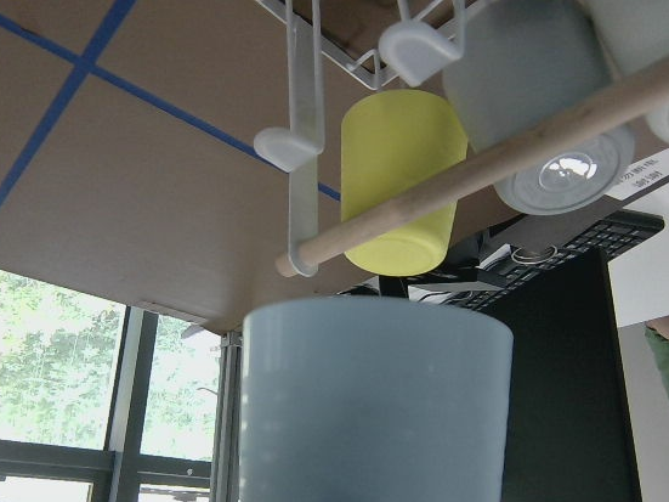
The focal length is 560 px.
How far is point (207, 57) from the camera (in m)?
0.385
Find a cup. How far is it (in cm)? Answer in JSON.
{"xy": [375, 399], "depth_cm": 10.4}
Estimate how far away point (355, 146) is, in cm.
31.2
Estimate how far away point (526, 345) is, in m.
0.618
